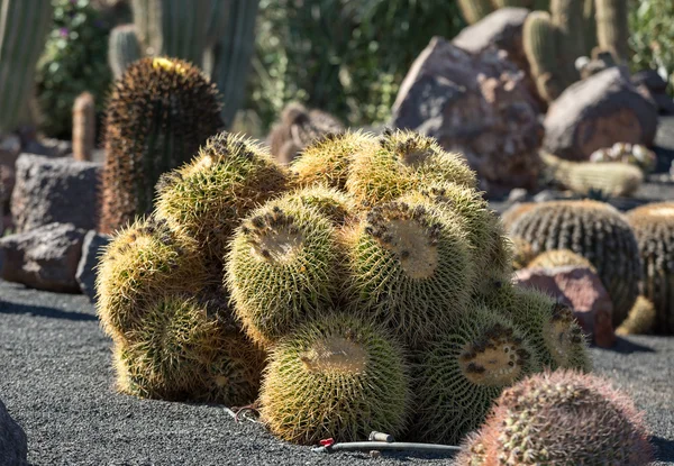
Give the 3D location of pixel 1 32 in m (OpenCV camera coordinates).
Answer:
(-3.82, -2.29, 12.31)

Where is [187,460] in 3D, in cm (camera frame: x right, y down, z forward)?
(-46, 70, 331)

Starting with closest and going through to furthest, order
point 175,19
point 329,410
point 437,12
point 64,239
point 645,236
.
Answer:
point 329,410 < point 64,239 < point 645,236 < point 175,19 < point 437,12

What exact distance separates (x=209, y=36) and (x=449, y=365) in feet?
31.6

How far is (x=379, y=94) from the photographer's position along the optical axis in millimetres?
19203

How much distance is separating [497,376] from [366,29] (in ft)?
52.7

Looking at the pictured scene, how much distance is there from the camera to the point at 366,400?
357 cm

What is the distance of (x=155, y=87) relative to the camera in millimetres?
6621

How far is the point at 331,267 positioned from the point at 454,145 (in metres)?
7.88

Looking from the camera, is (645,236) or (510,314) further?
(645,236)

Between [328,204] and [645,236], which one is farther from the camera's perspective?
[645,236]

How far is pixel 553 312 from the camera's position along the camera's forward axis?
13.9 ft

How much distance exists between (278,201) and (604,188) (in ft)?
27.2

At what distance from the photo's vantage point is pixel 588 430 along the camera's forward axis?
9.36ft

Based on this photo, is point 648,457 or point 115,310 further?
point 115,310

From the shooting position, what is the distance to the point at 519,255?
733cm

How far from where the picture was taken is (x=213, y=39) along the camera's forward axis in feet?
42.3

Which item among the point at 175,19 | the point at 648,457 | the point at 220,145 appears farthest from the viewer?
the point at 175,19

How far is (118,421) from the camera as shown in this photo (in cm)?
373

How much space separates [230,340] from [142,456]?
810 millimetres

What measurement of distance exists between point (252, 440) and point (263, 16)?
688 inches

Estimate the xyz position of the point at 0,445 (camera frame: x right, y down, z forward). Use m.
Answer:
(-0.89, 0.56, 2.85)

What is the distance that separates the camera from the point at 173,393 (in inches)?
161
